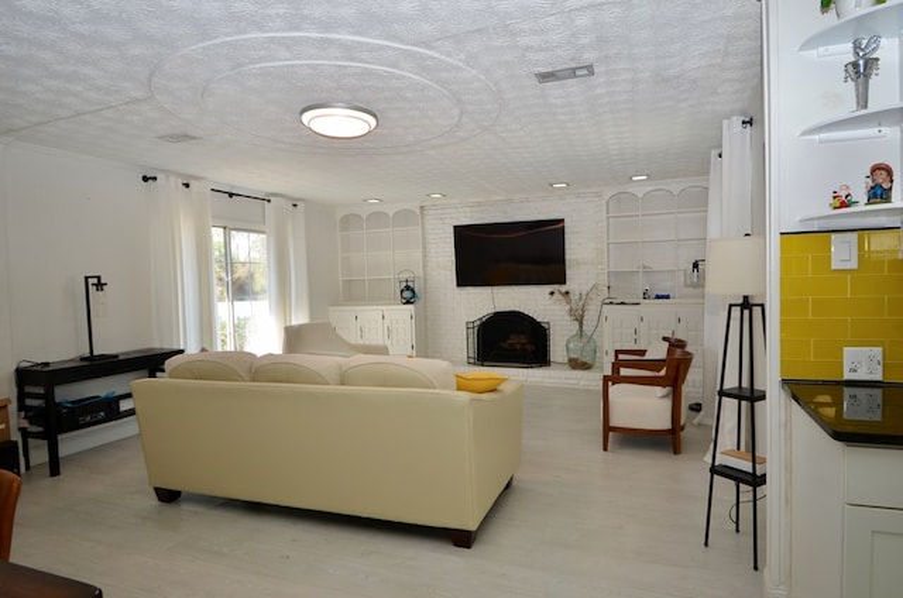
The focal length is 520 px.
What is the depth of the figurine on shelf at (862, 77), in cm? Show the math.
Edge pixels: (878, 35), (856, 110)
Actual span ~ 28.1 cm
Span in pixels = sqrt((878 - 856)**2 + (110 - 35)**2) = 78 px
Distance = focal length * actual span / span in pixels = 520 * 28.1 / 78 = 187.3 cm
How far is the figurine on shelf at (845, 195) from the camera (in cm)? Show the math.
Edge pixels: (829, 206), (852, 192)
Actual span ~ 9.9 cm
Span in pixels = sqrt((852 - 829)**2 + (206 - 192)**2) = 27 px
Distance = focal length * actual span / span in pixels = 520 * 9.9 / 27 = 190.7 cm
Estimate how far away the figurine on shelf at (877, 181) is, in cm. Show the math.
Edge pixels: (879, 162), (879, 204)
Actual span ~ 15.3 cm
Span in pixels = 204 - 162 = 42 px
Distance = focal length * actual span / span in pixels = 520 * 15.3 / 42 = 189.4 cm
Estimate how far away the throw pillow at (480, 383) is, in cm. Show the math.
Edge pixels: (454, 380), (506, 380)
Actual span ~ 30.2 cm
Span in pixels = 506 - 454 = 52 px
Distance = focal length * actual span / span in pixels = 520 * 30.2 / 52 = 302.0 cm
